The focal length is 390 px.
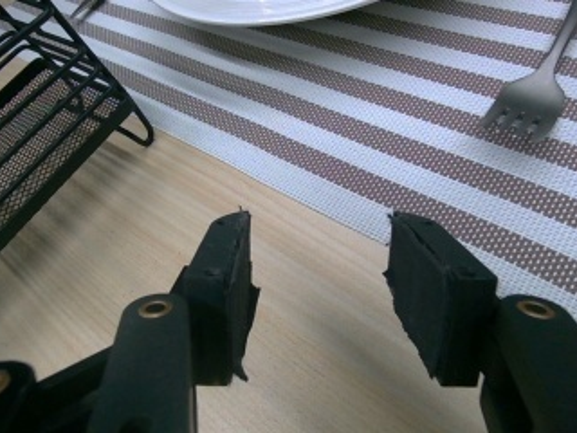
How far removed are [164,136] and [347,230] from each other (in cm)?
11.0

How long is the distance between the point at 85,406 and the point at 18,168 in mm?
200

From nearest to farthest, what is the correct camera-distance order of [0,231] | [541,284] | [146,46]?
[541,284], [0,231], [146,46]

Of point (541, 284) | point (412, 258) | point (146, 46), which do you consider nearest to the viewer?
point (412, 258)

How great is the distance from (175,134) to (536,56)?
0.172 metres

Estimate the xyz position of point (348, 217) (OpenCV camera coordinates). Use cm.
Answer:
(2.4, 0.0, 15.6)

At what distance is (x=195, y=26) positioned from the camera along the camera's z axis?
0.243 metres

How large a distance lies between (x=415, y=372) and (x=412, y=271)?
0.055 meters

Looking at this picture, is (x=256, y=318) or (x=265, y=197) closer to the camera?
(x=256, y=318)

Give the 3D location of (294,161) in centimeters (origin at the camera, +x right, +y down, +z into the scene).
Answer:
(0.3, -2.4, 17.5)

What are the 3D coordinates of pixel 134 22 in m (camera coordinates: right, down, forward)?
(-0.104, -0.130, 0.261)

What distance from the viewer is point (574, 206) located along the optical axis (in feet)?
0.453

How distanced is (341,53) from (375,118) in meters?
0.049

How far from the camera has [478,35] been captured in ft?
0.613

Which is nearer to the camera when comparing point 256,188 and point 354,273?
point 354,273

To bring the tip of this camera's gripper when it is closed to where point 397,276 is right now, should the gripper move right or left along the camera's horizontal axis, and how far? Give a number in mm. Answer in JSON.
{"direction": "right", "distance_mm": 18}

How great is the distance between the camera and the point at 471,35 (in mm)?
188

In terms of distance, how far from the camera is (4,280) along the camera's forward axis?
180 millimetres

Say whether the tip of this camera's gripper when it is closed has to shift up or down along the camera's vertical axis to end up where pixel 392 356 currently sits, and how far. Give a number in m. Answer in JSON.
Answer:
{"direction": "down", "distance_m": 0.039}

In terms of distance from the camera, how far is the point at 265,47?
21.7 centimetres

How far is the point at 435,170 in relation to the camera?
0.157 meters

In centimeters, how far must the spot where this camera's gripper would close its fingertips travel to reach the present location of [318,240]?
4.1

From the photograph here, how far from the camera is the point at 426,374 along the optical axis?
123mm

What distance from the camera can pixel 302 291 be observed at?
0.146m

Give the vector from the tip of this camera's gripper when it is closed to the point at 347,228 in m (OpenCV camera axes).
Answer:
(0.015, -0.002, 0.041)

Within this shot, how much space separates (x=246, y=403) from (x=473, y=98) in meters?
0.153

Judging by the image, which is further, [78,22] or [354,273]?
[78,22]
